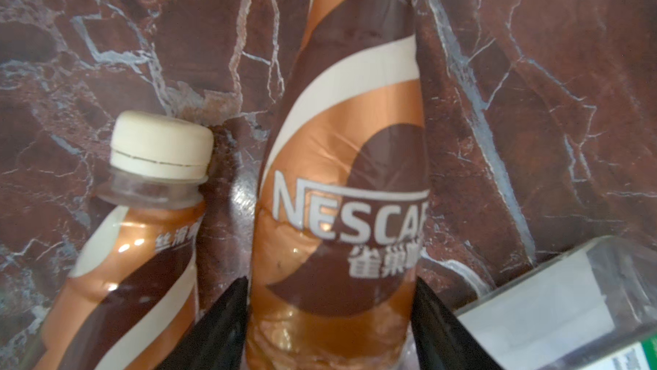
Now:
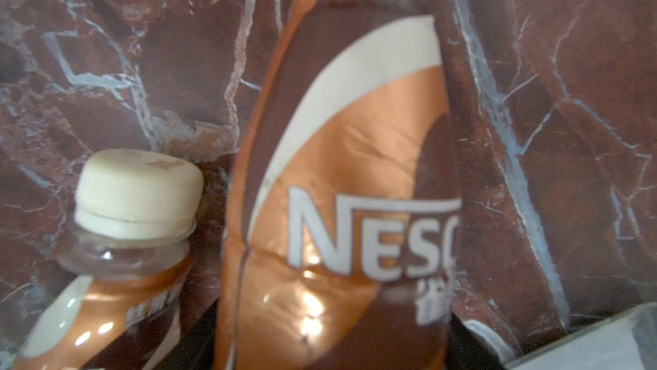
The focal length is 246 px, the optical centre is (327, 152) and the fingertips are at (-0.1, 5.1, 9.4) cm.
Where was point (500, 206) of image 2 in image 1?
[470, 156]
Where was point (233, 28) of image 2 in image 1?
[234, 7]
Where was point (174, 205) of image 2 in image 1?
[191, 152]
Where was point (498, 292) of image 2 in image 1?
[472, 233]
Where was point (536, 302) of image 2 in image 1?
[506, 241]
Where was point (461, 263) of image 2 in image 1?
[438, 209]
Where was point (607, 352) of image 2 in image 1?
[567, 283]
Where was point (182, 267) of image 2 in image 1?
[198, 209]
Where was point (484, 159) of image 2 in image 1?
[453, 115]
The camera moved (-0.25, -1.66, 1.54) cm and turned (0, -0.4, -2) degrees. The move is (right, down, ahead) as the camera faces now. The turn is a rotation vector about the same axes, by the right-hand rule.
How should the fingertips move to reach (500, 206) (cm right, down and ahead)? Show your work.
Same point in image 1: (470, 156)
Lens distortion: small
Without the rotation = (470, 156) rotated by (0, 0.4, 2) degrees = (472, 161)
Parallax in y = 161 - 206 = -45 px
Pixels from centre = 161 - 152 = 9 px
Depth = (focal length · move down - pixels from centre · move ahead) / parallax = (246 · (-1.66) - 9 · 1.54) / (-45) = (-408.36 - 13.86) / (-45) = -422.22 / (-45) = 9.4 cm
Right of the camera ≈ 6.6 cm
Down from the camera ≈ 1.9 cm
From the fingertips = (right, down, depth) - fingertips = (6.6, 1.9, 9.4) - (-0.1, 5.1, 9.4) = (6.7, -3.2, 0.0) cm
Between the fingers? no
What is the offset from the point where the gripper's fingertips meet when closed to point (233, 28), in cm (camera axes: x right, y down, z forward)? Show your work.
Same point in image 1: (234, 7)
Lens distortion: small, but non-square pixels can throw off triangulation
Depth ≈ 8.8 cm
Right of the camera ≈ -3.4 cm
Down from the camera ≈ -4.2 cm
From the fingertips = (right, down, depth) - fingertips = (-3.4, -4.2, 8.8) - (-0.1, 5.1, 9.4) = (-3.3, -9.3, -0.6) cm
Between the fingers? no
